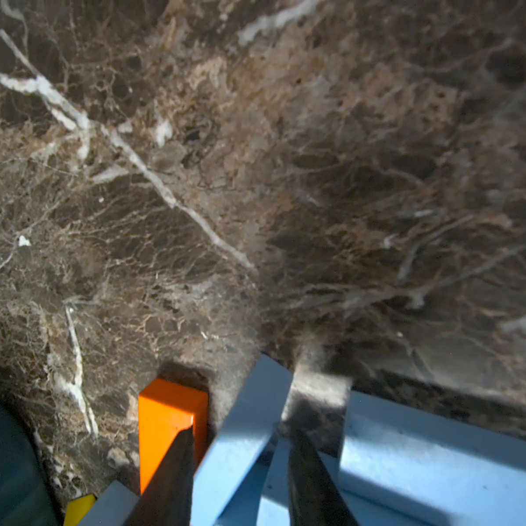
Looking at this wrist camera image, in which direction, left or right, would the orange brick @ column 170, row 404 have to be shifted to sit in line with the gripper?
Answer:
right
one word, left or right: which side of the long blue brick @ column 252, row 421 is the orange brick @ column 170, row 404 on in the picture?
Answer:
left
